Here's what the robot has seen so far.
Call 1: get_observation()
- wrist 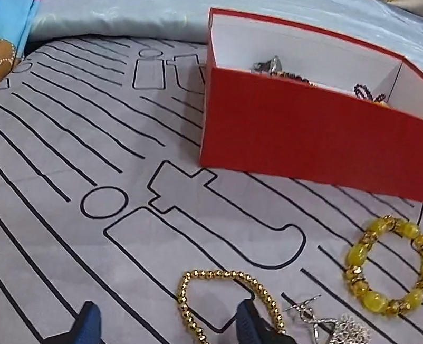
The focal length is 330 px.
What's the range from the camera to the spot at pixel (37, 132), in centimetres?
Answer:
The spot at pixel (37, 132) sits about 20.7 cm away.
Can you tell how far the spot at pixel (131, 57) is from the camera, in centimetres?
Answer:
The depth is 32.7 cm.
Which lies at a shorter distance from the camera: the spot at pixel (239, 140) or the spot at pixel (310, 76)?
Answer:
The spot at pixel (239, 140) is nearer.
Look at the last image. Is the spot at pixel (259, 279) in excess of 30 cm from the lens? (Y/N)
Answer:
N.
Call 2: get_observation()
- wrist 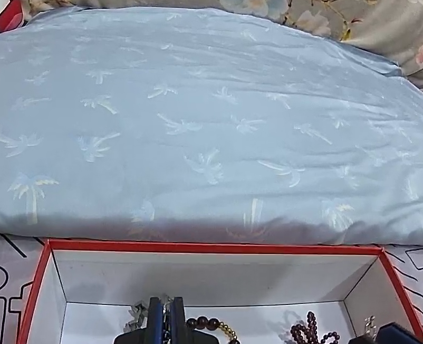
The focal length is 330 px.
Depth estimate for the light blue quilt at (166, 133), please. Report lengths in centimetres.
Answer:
33.0 cm from the camera.
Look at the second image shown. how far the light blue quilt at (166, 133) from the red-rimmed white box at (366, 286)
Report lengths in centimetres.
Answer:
Best guess: 23.6 cm.
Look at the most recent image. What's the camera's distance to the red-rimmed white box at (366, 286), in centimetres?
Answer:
It's about 21.7 cm away.
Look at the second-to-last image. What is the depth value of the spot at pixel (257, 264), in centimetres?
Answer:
About 15.2 cm.
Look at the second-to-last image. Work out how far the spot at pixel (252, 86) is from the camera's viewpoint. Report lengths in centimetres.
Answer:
About 16.4 cm from the camera.
